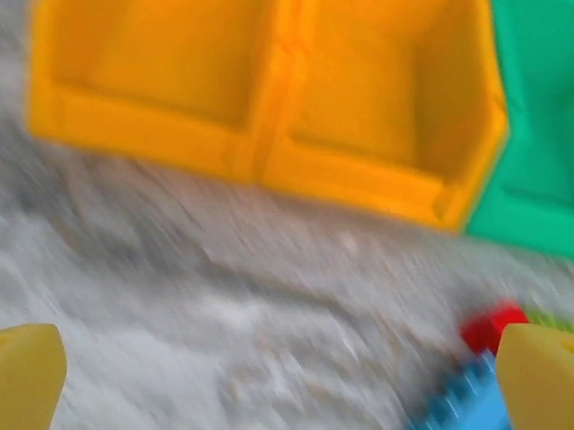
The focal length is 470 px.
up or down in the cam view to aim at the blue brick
down
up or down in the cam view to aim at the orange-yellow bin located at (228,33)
up
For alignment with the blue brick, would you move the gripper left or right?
right
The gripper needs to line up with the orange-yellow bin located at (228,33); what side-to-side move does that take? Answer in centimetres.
3.6 left
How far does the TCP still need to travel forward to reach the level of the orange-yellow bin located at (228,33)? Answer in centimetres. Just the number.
27.4
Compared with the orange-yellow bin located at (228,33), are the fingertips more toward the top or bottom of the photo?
bottom
